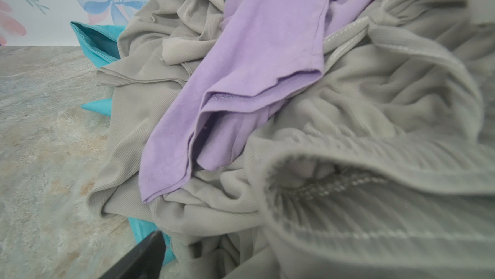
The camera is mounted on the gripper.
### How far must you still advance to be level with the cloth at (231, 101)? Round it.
The cloth at (231, 101) is 6 centimetres ahead.

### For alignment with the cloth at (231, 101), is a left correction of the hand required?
yes

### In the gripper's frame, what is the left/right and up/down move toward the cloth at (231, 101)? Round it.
Go 1 centimetre left and 5 centimetres up.

